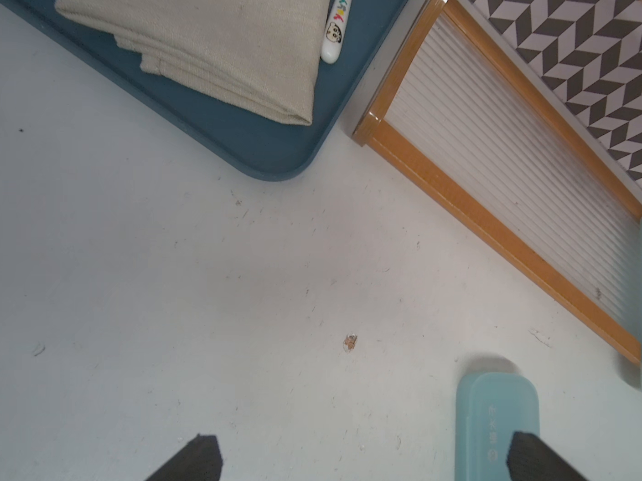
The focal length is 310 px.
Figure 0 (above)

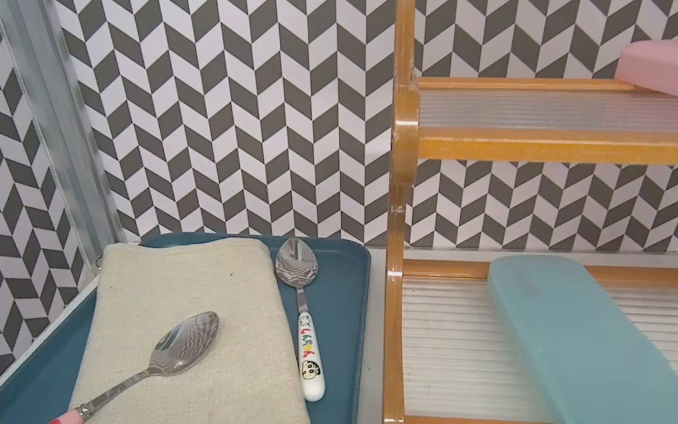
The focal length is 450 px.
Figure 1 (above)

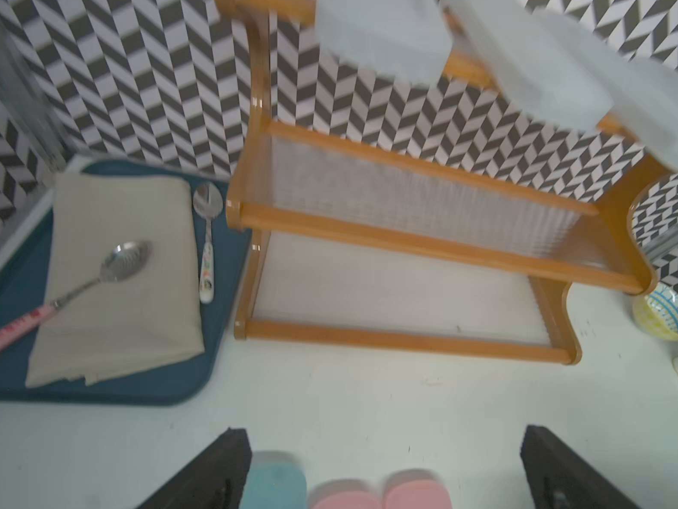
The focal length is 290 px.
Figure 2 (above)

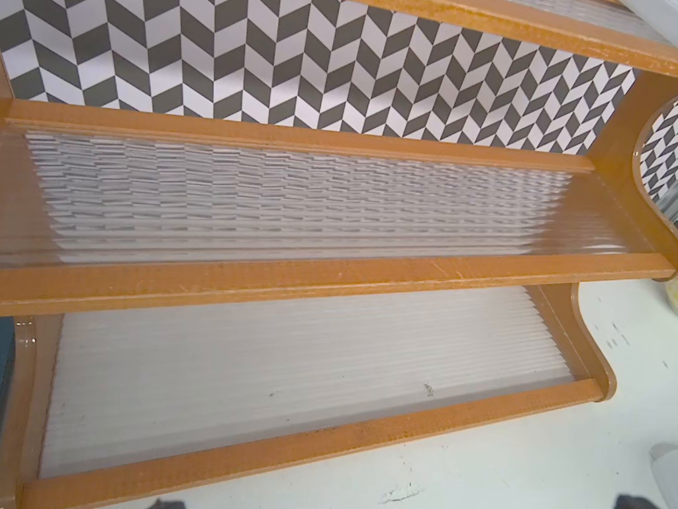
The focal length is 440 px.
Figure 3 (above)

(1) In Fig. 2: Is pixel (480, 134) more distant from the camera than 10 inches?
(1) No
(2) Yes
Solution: (2) Yes
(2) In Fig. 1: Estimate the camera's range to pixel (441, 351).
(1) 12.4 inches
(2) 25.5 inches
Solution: (1) 12.4 inches
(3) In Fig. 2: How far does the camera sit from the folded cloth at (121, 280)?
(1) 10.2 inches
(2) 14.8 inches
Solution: (2) 14.8 inches
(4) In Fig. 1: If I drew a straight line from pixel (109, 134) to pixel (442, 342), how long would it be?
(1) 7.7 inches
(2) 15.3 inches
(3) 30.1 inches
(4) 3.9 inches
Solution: (2) 15.3 inches
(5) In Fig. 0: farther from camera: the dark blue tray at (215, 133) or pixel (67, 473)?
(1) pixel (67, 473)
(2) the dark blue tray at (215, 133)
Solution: (2) the dark blue tray at (215, 133)
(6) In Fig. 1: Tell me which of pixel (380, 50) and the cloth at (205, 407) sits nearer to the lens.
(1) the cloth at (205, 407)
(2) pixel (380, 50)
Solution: (1) the cloth at (205, 407)
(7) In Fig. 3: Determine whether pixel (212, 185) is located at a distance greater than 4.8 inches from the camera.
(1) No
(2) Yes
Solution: (2) Yes
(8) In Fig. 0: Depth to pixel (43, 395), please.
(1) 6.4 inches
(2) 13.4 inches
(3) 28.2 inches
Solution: (1) 6.4 inches
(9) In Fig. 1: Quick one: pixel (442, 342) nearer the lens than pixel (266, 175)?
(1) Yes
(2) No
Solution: (1) Yes
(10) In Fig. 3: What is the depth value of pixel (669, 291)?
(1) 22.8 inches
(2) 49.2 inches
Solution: (1) 22.8 inches
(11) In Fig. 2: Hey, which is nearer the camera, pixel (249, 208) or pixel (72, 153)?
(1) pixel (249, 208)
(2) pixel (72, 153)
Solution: (1) pixel (249, 208)
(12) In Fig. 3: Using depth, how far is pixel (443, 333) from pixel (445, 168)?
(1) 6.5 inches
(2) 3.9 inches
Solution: (1) 6.5 inches
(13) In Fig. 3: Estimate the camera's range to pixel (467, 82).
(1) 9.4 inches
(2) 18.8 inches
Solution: (2) 18.8 inches
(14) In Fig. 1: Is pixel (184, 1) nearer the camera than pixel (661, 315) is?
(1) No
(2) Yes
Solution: (1) No
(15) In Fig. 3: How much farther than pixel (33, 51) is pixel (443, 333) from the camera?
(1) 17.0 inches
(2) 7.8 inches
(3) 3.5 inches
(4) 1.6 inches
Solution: (3) 3.5 inches
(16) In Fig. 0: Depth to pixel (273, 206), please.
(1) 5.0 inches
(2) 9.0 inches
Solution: (2) 9.0 inches
